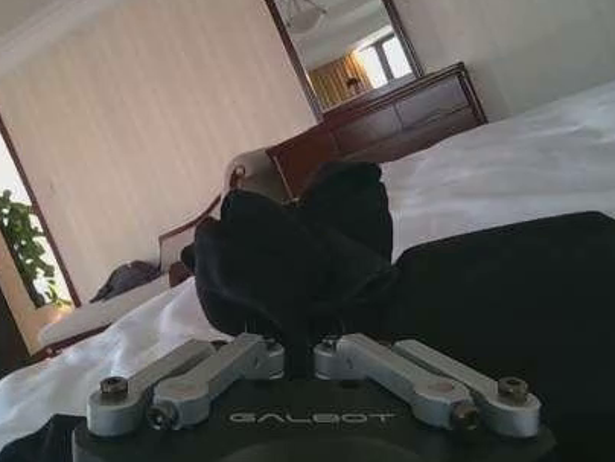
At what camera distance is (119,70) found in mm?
4057

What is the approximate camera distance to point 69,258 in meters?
4.508

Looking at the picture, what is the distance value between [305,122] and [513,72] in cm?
125.8

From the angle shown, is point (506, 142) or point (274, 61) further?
point (274, 61)

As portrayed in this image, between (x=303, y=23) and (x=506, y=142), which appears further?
(x=303, y=23)

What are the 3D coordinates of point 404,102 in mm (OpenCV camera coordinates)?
(510, -680, 3169)

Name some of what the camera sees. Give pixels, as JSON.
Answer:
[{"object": "T-shirt", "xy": [291, 253]}]

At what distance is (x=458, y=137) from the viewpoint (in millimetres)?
1450

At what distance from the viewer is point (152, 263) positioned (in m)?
4.295

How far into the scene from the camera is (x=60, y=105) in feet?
13.946

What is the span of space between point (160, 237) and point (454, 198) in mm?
3756

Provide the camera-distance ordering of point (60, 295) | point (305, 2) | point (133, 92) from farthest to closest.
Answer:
point (60, 295) → point (133, 92) → point (305, 2)

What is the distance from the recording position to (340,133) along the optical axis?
3.299 meters

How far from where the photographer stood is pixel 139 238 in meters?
4.301

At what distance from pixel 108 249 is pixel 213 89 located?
1.466 m

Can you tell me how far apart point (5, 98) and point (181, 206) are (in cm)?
168.3

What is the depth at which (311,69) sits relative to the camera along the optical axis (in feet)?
12.079

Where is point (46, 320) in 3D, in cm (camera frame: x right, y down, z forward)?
(-222.5, 76.7, 499.5)
